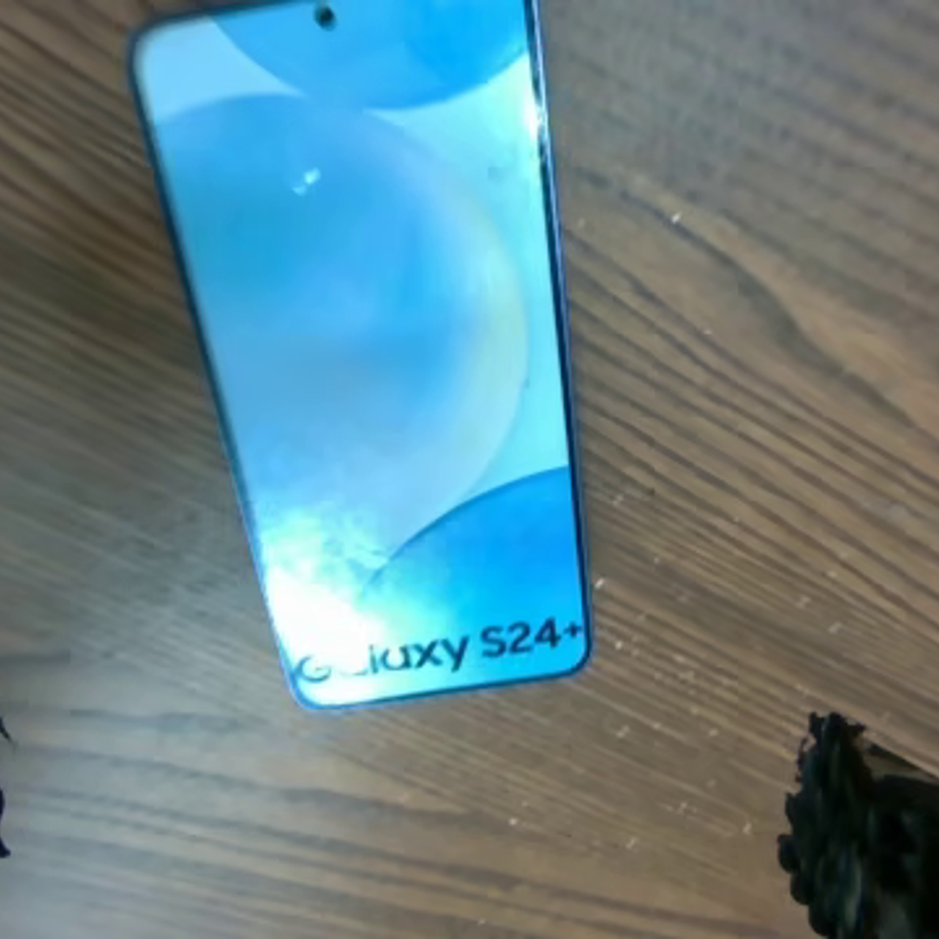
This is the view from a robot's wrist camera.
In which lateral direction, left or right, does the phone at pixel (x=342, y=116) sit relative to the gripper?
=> left
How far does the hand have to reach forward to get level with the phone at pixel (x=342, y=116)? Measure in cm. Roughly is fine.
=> 10cm
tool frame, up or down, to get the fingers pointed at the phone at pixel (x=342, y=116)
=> up
